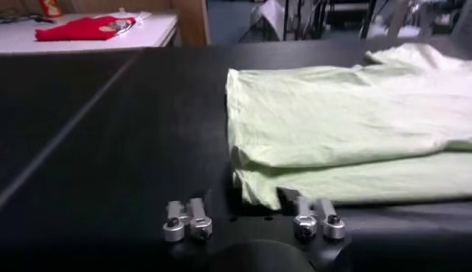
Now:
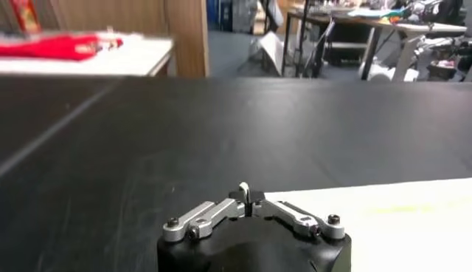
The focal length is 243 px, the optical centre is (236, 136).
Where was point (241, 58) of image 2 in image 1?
[243, 28]
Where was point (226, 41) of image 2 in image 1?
[227, 11]
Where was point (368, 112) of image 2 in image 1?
[325, 61]
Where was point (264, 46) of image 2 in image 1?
[264, 13]
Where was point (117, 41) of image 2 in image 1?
[131, 19]
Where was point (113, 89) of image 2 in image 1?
[138, 57]
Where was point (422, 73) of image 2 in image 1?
[424, 29]
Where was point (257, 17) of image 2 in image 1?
out of view
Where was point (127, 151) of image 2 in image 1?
[158, 93]
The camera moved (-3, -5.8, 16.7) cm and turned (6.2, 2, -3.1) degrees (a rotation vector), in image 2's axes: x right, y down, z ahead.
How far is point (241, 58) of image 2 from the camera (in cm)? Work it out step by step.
Same point in image 1: (243, 28)
Lens distortion: small
Corrected for the turn = (243, 28) rotated by (-6.2, -2, 3.1) degrees = (239, 58)
Shift in x = 239 - 241 = -2 px, too small to triangulate
Depth ≈ 381.3 cm
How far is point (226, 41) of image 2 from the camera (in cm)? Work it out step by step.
Same point in image 1: (227, 11)
Lens distortion: small
Corrected for the turn = (227, 11) rotated by (-6.2, -2, 3.1) degrees = (225, 42)
Shift in x = 225 - 226 = -1 px, too small to triangulate
Depth ≈ 490.7 cm
